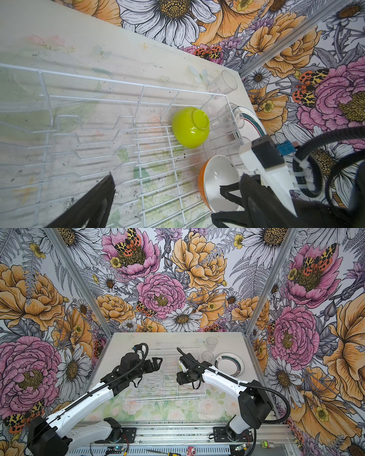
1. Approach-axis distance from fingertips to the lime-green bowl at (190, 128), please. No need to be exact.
About 20 cm
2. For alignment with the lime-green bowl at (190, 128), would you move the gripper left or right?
Right
